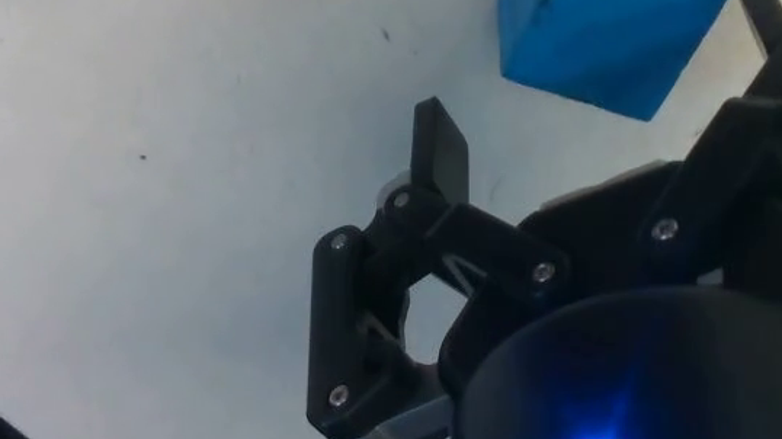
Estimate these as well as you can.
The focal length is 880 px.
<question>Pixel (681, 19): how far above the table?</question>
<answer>0.050m.</answer>
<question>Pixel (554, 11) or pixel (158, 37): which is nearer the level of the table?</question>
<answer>Pixel (158, 37).</answer>
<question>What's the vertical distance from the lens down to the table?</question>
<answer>0.257m.</answer>
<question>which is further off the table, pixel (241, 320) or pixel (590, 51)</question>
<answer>Pixel (590, 51).</answer>
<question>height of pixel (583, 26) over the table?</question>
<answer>0.050m.</answer>
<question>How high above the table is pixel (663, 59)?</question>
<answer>0.050m.</answer>
